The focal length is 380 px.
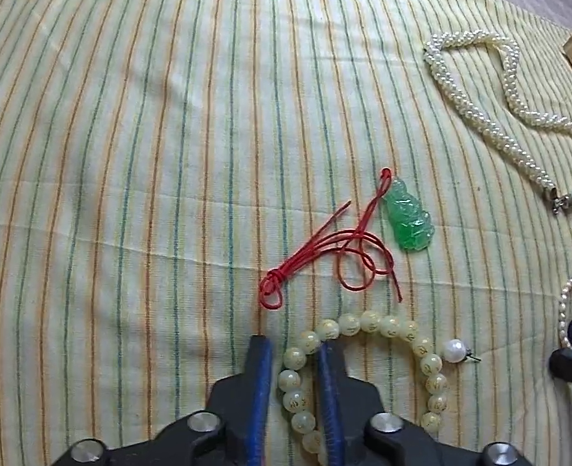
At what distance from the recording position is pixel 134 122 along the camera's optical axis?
5.27 inches

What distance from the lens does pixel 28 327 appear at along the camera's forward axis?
101 mm

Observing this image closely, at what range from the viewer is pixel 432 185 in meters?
0.152

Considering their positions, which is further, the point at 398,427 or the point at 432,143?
the point at 432,143

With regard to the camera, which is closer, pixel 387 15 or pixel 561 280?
pixel 561 280

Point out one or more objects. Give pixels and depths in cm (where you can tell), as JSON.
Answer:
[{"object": "striped cloth", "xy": [43, 171], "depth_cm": 11.9}, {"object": "pale bead bracelet", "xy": [435, 381]}, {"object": "jade pendant", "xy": [407, 221], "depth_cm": 14.3}]

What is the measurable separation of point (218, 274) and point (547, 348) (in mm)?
149

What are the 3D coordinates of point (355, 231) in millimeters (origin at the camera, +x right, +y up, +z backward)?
(25, 1, -136)

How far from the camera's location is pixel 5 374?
0.094 meters

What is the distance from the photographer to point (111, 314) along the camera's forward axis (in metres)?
0.110

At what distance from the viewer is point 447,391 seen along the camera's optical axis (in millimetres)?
124

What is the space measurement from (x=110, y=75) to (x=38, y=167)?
1.95 inches

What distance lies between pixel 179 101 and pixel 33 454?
0.141m

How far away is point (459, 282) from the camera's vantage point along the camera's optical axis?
0.140 m

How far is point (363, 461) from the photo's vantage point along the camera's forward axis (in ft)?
0.215

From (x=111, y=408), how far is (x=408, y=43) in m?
0.215

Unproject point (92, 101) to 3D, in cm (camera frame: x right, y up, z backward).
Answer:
(-7.7, 5.4, -13.3)
